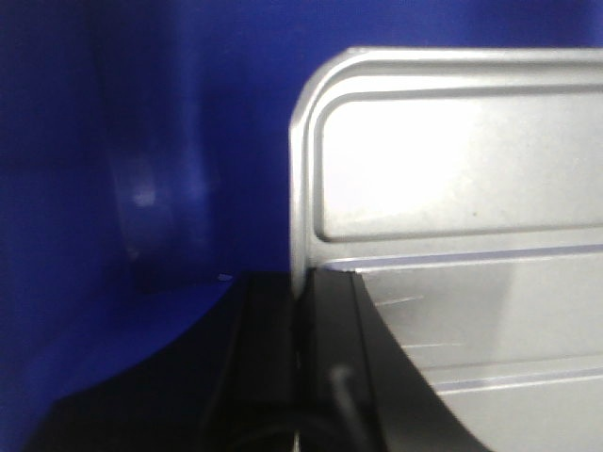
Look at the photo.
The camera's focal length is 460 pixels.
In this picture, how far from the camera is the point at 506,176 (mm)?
133 mm
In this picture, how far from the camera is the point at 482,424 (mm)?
152 mm
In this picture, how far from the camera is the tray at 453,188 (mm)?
132 mm
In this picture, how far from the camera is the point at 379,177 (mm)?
128 mm
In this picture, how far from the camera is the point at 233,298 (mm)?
100 mm
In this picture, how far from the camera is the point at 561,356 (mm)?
152 mm
